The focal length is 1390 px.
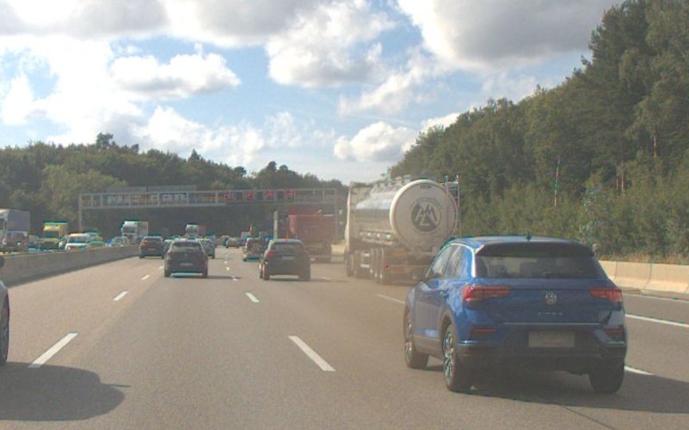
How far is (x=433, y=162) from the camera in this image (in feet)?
152

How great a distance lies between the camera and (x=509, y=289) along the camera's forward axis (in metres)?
12.9

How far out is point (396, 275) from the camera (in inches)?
1859

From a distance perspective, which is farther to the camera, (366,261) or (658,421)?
(366,261)

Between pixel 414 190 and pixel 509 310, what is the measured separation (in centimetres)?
3353

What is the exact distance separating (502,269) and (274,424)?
2.91 m

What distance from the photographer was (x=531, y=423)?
1225 centimetres

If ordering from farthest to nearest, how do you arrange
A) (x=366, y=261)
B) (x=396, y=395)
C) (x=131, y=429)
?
1. (x=366, y=261)
2. (x=396, y=395)
3. (x=131, y=429)

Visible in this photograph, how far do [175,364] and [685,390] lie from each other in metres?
5.96

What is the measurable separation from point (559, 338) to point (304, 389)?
9.81 feet

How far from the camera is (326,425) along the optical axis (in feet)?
37.7

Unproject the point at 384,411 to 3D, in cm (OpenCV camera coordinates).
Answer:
(36, 168, 1257)

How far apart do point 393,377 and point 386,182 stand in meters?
37.6

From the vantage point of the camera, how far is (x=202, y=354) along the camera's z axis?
18.4 m

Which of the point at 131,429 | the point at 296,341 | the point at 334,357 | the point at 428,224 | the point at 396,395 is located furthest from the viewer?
the point at 428,224

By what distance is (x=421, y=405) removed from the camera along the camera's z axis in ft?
42.5

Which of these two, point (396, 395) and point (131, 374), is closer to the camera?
point (396, 395)

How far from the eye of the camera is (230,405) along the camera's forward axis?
12.8m

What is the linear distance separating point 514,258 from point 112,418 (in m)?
3.90

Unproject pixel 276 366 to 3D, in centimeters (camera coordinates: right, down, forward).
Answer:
(-82, 174, 1671)

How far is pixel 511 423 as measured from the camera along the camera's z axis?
12.2m

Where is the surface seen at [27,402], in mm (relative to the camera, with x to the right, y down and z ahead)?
(-2944, 1665, 12662)

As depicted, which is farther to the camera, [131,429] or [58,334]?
[58,334]
